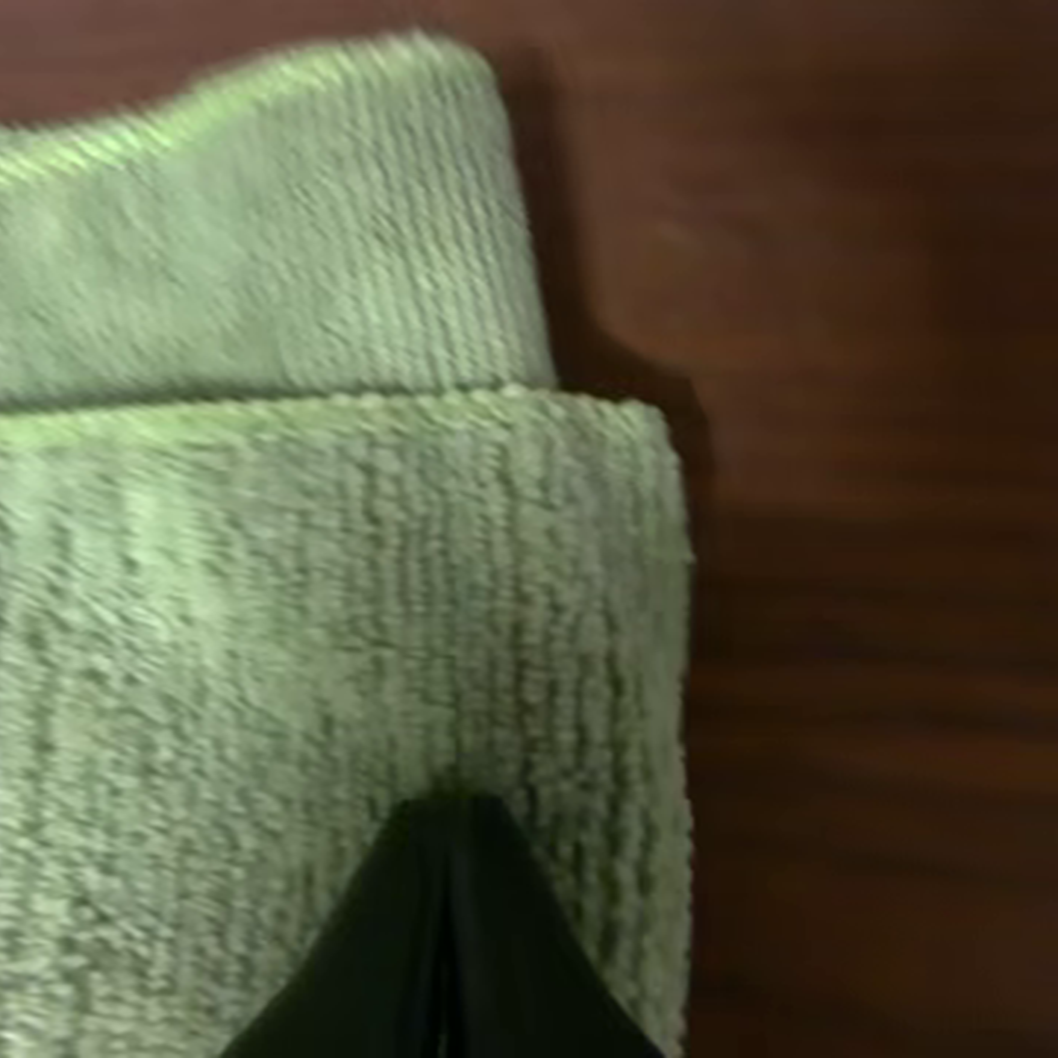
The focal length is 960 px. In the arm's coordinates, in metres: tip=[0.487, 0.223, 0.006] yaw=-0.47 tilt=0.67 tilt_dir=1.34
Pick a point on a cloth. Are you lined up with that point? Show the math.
Cloth: at (92, 545)
Going straight down, the gripper lands at: (458, 864)
Error right in the image ≈ -0.043 m
Error up in the image ≈ 0.036 m
Image right, in the arm's axes = (cos(yaw), sin(yaw)) = (cos(-0.47), sin(-0.47)) = (0.892, -0.453)
Image up, in the arm's axes = (-sin(yaw), cos(yaw)) = (0.453, 0.892)
Move = error right · image right + error up · image up = -0.043 · (0.892, -0.453) + 0.036 · (0.453, 0.892) = (-0.022, 0.052) m
Target = tip + move = (0.487, 0.223) + (-0.022, 0.052) = (0.465, 0.275) m
Length of the move = √((-0.022)² + 0.052²) = 0.056 m
Lined up (within 0.02 m)? 0.056 ≥ 0.02, so no
